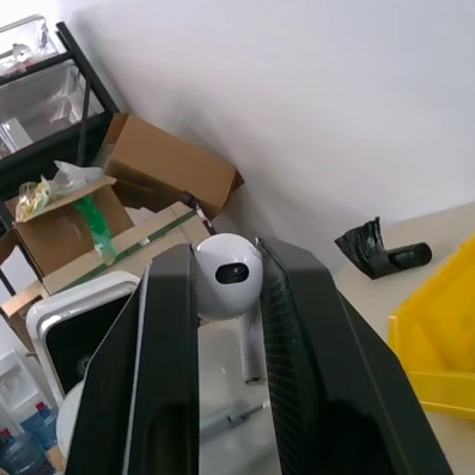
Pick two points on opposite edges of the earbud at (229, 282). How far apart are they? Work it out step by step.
Real span ≈ 1.8 cm
Edge pixels: (226, 233), (232, 317)
Apparent span = √((232 - 226)² + (317 - 233)²) = 84 px
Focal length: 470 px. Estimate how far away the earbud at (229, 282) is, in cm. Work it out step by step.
Depth = focal length × real span / apparent span = 470 × 1.8 / 84 = 10.1 cm
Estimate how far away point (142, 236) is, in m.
1.103
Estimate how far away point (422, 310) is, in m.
0.390
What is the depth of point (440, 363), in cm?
38.0
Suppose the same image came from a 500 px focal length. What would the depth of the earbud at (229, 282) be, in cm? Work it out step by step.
Depth = focal length × real span / apparent span = 500 × 1.8 / 84 = 10.7 cm
